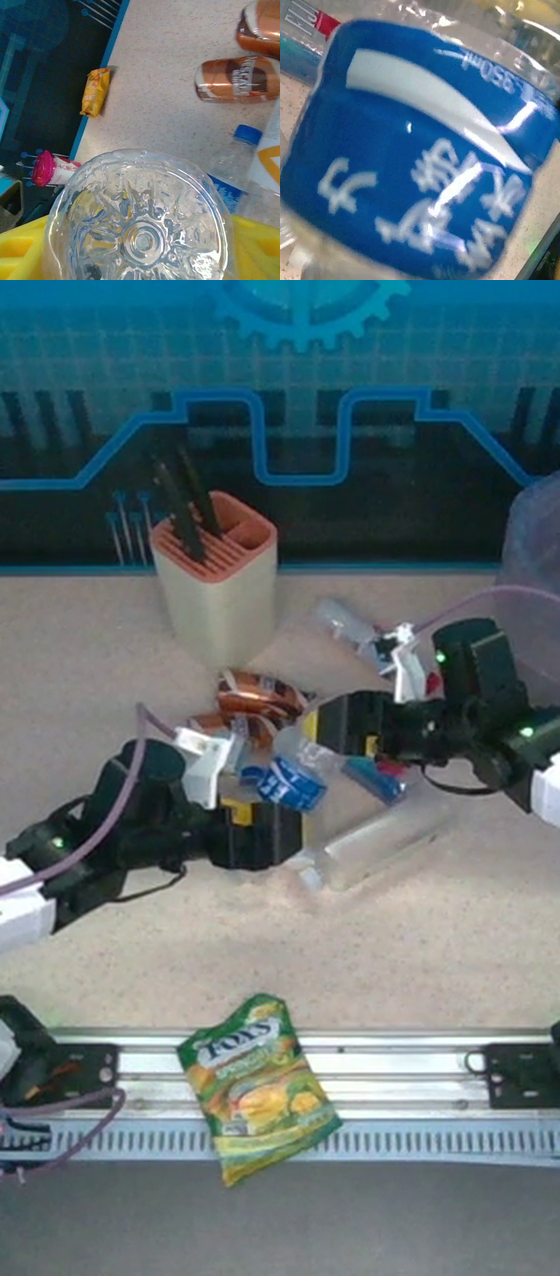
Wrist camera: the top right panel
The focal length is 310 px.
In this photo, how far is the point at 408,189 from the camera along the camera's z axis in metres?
0.07

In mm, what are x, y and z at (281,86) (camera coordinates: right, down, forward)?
(-126, -48, 279)

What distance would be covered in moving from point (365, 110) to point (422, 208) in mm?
24

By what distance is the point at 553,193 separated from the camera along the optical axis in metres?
0.53

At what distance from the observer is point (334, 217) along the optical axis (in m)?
0.07

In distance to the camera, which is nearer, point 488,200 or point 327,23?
point 488,200

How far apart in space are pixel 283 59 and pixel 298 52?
0.055 ft

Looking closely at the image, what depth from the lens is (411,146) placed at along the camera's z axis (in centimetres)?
6.5

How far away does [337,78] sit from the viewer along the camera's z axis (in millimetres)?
75

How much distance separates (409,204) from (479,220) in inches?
0.65

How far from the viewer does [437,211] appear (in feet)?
0.22

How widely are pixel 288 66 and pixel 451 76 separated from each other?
23.7 cm

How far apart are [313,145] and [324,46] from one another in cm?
21.4

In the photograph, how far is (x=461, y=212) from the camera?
2.65 inches

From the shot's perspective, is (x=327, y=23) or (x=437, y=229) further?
(x=327, y=23)

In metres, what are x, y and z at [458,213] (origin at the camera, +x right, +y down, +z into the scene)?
(0.008, 0.016, 0.067)

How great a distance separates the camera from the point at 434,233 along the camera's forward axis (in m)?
0.07

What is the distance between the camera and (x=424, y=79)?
0.227 ft

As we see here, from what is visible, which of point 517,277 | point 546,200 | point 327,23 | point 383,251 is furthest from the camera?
point 546,200

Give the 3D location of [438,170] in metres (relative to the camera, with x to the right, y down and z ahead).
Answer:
(0.004, 0.007, 0.066)

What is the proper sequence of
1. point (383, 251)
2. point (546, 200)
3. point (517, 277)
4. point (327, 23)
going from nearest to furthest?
point (383, 251) < point (327, 23) < point (517, 277) < point (546, 200)

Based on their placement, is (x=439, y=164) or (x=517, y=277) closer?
(x=439, y=164)
